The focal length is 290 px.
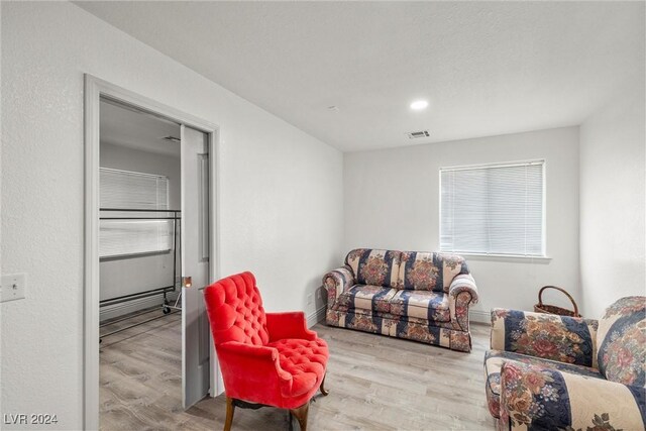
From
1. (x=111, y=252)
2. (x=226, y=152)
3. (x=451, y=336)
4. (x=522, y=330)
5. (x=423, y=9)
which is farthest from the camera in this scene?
(x=111, y=252)

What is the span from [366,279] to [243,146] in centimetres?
248

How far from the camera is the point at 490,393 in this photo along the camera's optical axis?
5.35 ft

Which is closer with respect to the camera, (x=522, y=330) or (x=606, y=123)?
(x=522, y=330)

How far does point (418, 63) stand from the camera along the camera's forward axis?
6.51ft

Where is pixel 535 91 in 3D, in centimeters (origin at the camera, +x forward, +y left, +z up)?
(243, -181, 106)

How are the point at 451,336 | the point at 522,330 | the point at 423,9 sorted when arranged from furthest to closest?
1. the point at 451,336
2. the point at 522,330
3. the point at 423,9

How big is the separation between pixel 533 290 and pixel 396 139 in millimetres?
2581

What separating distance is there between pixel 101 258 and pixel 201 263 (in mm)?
2615

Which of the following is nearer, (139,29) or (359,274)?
(139,29)

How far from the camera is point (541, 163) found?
3564 millimetres

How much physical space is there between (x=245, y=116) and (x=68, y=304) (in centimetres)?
190

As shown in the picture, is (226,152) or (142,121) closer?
(226,152)

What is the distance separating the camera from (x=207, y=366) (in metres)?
2.30

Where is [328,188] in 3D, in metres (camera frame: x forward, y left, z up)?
(4.26, -0.08, 0.41)

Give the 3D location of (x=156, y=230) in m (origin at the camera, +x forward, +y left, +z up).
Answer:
(4.55, 2.65, -0.24)

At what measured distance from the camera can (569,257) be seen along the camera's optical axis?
3.42 metres

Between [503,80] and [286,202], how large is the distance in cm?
226

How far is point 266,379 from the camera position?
1.70 metres

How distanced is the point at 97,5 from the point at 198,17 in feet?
1.59

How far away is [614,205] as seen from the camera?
250 cm

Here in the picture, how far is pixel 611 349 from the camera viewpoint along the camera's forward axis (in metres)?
1.58

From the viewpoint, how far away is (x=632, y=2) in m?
1.41
